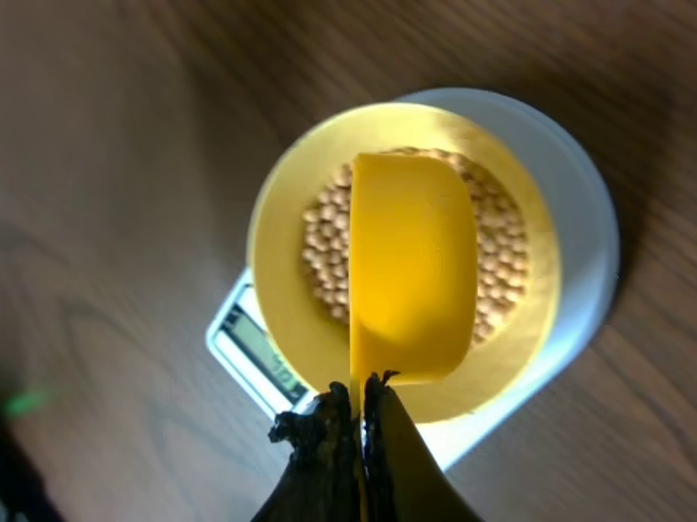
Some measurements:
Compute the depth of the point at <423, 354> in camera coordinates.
approximately 11.4 centimeters
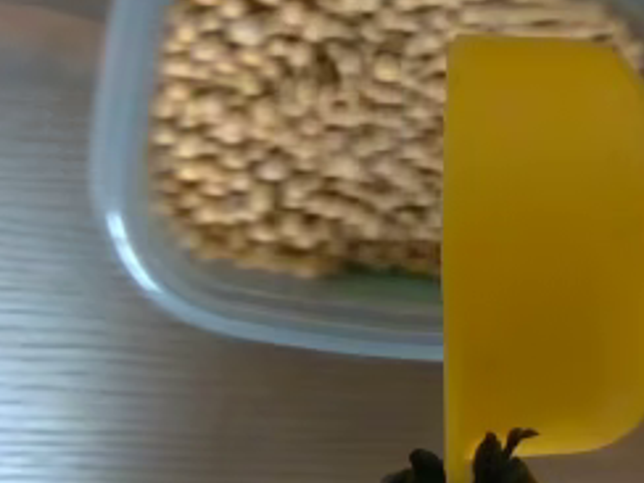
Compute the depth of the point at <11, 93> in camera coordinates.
approximately 26.0 centimeters
